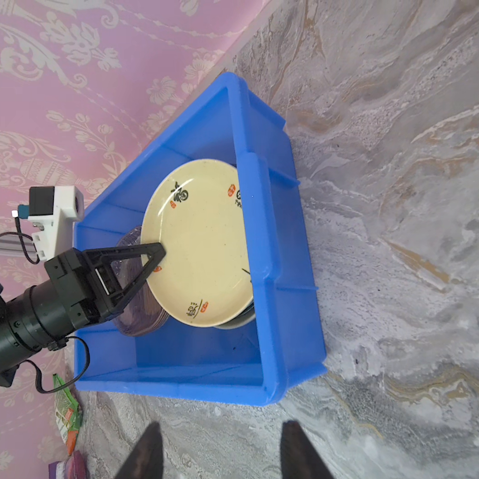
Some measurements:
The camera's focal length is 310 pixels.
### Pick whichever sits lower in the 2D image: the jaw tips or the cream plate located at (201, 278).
the jaw tips

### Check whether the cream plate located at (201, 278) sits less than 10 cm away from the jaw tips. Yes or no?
no

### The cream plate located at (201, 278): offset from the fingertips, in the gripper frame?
1.6 cm left, 6.7 cm down, 21.7 cm forward

